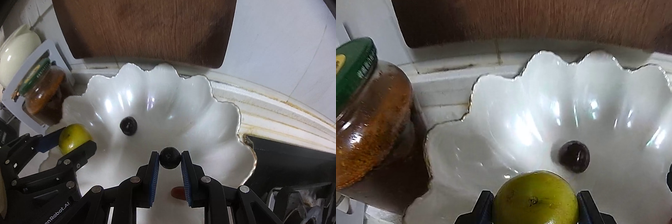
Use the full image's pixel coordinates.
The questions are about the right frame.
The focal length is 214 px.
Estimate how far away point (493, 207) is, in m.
0.105
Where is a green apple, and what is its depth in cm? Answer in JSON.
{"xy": [535, 212], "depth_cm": 9.4}
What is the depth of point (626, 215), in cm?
17.0
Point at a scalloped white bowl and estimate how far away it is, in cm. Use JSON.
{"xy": [641, 99], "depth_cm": 20.5}
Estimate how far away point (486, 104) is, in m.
0.170
